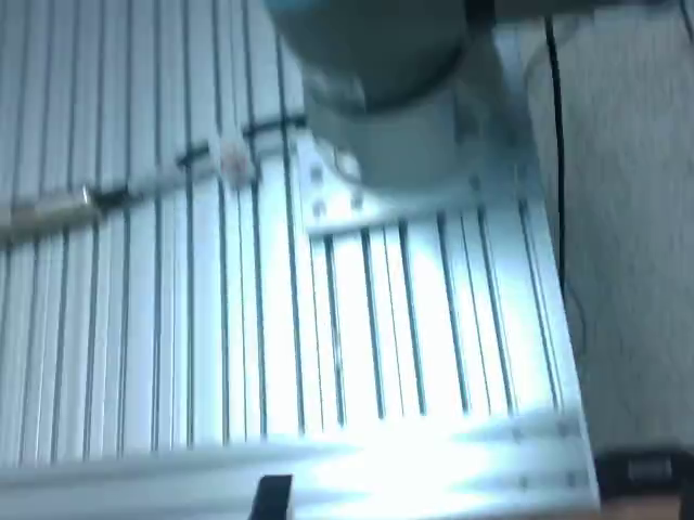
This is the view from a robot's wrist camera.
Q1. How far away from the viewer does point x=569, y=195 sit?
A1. approximately 147.5 cm

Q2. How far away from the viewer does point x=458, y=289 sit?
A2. approximately 51.7 cm

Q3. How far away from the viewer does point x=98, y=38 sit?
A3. approximately 71.3 cm

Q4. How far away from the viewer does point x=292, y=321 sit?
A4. approximately 54.5 cm

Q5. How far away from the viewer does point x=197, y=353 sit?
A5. approximately 56.2 cm

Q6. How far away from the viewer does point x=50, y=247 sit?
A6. approximately 63.9 cm

